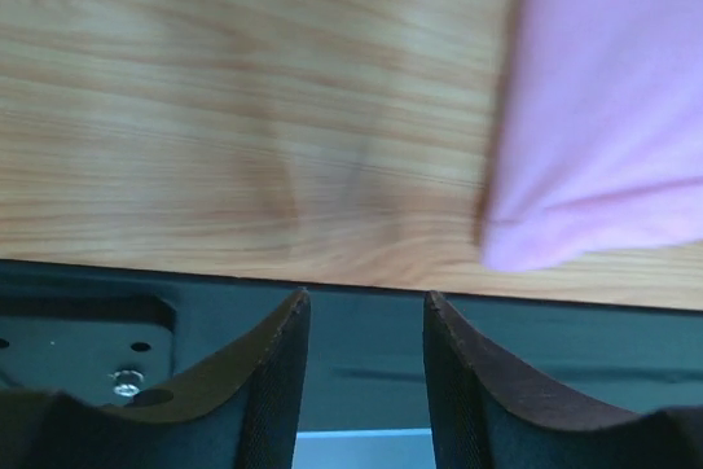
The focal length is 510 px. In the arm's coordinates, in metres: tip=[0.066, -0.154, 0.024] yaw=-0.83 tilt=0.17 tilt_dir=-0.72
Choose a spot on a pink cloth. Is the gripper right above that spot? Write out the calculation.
Pink cloth: at (637, 144)
Going straight down, the gripper lands at: (355, 249)
Offset right in the picture: about 0.078 m
Offset up in the picture: about 0.039 m
Picture right, in the arm's axes = (cos(yaw), sin(yaw)) = (cos(-0.83), sin(-0.83)) = (0.675, -0.738)
Picture up, in the arm's axes = (-sin(yaw), cos(yaw)) = (0.738, 0.675)
Move = offset right * picture right + offset up * picture up = 0.078 * (0.675, -0.738) + 0.039 * (0.738, 0.675) = (0.081, -0.031) m
Goal = tip + move = (0.066, -0.154) + (0.081, -0.031) = (0.147, -0.185) m
Distance to move = sqrt(0.081^2 + (-0.031)^2) = 0.087 m
Lined up (within 0.02 m)? 0.087 >= 0.02, so no
